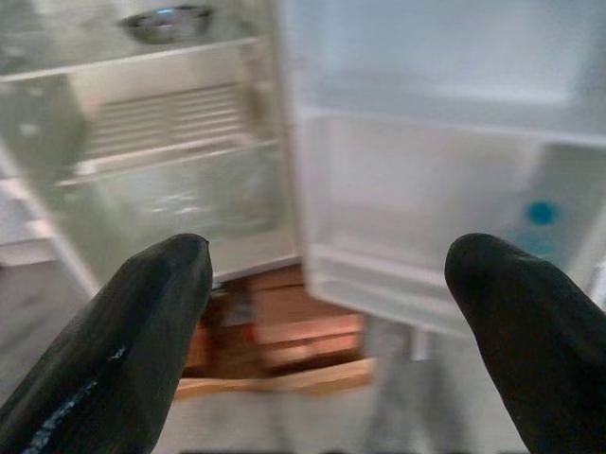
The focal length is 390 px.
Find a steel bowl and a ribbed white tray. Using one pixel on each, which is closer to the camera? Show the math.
Steel bowl: at (175, 24), depth ≈ 58.0 cm
Ribbed white tray: at (139, 131), depth ≈ 72.9 cm
Compare the depths: 58.0 < 72.9
Answer: steel bowl
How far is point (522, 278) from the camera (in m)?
0.075
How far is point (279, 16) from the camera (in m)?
0.408
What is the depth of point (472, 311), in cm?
9.2
